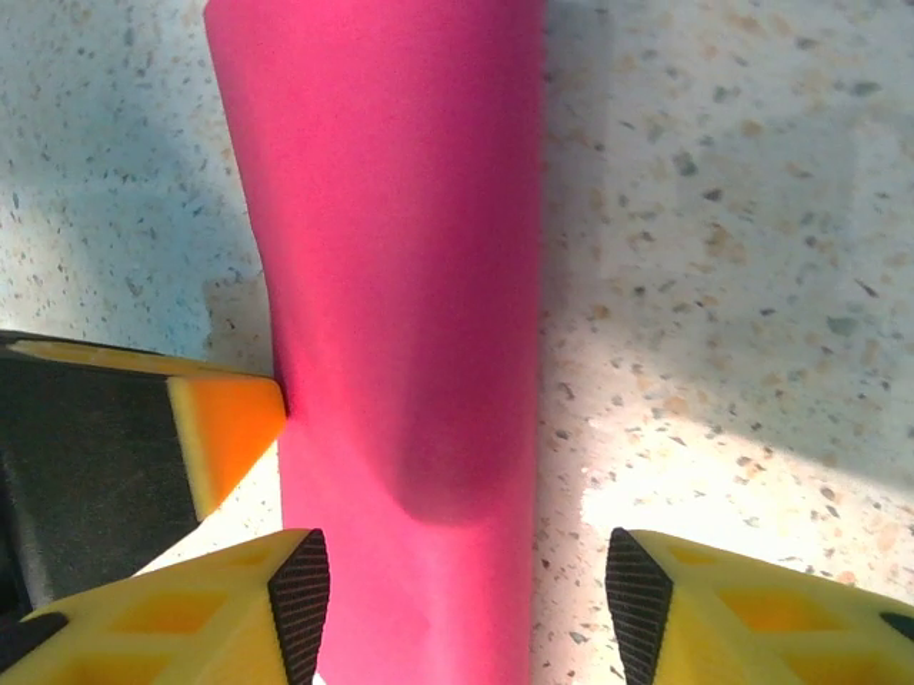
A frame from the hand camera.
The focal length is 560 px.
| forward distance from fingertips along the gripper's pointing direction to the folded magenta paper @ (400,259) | 3.6 centimetres |
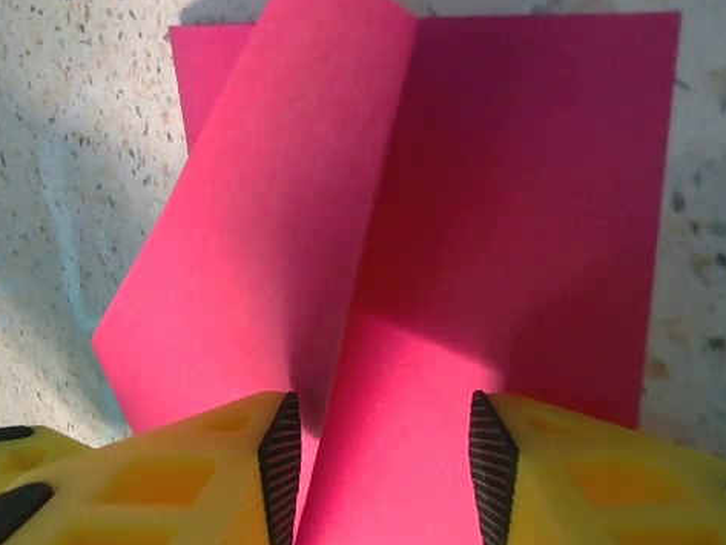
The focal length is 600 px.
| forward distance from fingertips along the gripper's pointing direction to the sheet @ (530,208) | 0.6 centimetres |
